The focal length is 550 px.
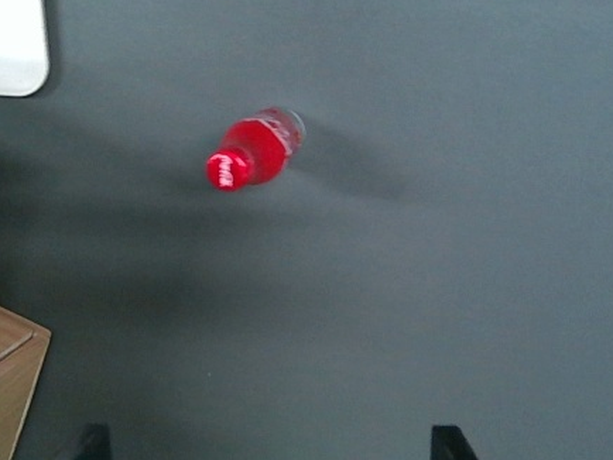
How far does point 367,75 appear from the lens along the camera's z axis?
50.5cm

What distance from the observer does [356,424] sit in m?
0.618

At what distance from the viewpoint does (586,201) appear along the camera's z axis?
515 mm

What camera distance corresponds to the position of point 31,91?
21.42 inches

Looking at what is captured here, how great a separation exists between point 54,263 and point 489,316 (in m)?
0.476

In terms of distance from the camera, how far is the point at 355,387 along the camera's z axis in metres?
0.605

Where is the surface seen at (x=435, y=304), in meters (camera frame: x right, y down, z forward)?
(0.133, 0.077, 0.564)

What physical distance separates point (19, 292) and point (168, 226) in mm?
208

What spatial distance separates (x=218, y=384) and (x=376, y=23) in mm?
422

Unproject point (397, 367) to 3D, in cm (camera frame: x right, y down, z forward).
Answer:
(9.9, 15.1, 59.1)

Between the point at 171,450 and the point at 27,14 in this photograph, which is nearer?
the point at 27,14

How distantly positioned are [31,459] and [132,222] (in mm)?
374

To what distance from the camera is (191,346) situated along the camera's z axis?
2.014 ft

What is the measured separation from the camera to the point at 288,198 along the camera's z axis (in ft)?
1.801

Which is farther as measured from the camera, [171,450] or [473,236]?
[171,450]

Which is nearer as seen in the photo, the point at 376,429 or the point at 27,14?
the point at 27,14

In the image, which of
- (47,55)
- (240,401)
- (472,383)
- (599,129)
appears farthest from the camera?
(240,401)

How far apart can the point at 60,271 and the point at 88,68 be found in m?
0.227

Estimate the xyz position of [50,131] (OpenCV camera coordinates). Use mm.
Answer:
(-265, -101, 559)

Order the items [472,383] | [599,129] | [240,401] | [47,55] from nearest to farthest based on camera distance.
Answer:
[599,129] → [47,55] → [472,383] → [240,401]

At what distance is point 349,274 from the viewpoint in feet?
1.853

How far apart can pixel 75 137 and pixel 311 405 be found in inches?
15.30

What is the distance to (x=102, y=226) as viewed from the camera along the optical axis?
583 millimetres
